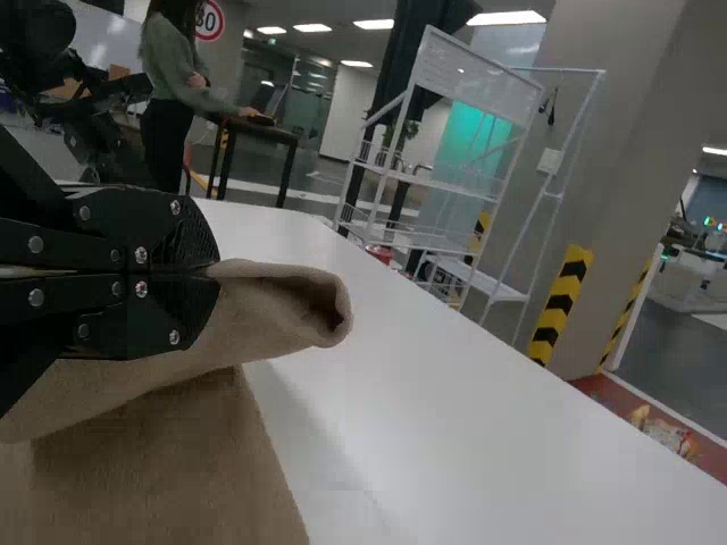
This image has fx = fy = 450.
Input: am i right that the spot at (603, 141) is further from camera than the spot at (299, 404)
Options: Yes | No
Output: Yes
Input: am i right that the spot at (323, 209) is further from camera than the spot at (565, 294)
Options: No | Yes
Output: Yes
Input: am i right that the spot at (668, 42) is further from camera than the spot at (608, 261)
Options: No | Yes
Output: No
Input: The spot at (169, 82) is how far from the camera?
Options: 2.1 m | 3.1 m
Output: 2.1 m
